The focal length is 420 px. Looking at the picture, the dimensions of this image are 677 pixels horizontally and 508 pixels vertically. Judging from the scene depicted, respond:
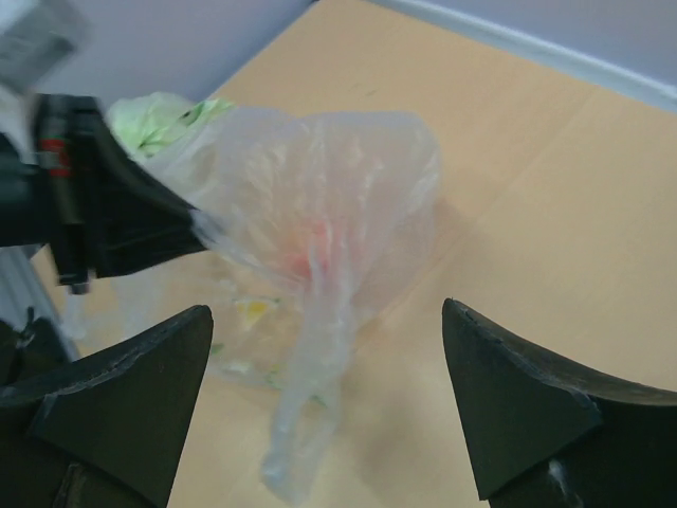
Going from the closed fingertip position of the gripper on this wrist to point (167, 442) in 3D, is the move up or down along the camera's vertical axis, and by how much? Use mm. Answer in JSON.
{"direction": "down", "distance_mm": 30}

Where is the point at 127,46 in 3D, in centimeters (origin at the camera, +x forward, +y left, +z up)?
(64.9, 33.4, 33.1)

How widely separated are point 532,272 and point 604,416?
1.378 ft

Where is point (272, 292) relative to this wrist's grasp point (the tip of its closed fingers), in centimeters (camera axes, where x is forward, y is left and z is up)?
(36.5, 7.8, -2.4)

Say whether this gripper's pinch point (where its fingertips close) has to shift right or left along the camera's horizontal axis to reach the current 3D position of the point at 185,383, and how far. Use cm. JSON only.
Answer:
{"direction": "left", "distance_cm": 4.1}

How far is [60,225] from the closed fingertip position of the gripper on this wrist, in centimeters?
17.3

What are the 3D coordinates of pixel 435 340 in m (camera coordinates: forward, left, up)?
(0.437, -0.099, -0.087)

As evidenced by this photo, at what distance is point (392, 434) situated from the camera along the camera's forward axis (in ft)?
1.330

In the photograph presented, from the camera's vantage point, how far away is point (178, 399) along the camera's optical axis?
11.8 cm

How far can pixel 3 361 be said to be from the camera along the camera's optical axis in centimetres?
46.9

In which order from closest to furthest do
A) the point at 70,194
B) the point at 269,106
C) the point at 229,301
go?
the point at 70,194 → the point at 229,301 → the point at 269,106

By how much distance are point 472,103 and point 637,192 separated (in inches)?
9.32

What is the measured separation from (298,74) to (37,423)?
724mm

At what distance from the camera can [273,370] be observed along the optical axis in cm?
46.6

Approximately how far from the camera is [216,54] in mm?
755

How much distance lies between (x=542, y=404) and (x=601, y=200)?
47.1 cm

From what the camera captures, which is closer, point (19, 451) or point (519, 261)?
point (19, 451)

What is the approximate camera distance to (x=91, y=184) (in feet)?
0.775

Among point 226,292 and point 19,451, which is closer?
point 19,451

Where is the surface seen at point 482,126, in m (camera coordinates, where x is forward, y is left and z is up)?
(0.554, -0.190, 0.174)

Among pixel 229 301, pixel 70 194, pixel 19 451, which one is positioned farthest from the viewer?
pixel 229 301

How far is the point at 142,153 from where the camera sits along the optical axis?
1.811 feet

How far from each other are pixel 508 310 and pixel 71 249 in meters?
0.386

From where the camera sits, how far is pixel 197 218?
11.40 inches

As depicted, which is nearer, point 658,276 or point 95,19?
point 658,276

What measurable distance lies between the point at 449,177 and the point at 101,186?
0.404 metres

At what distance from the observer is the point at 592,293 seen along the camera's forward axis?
1.369ft
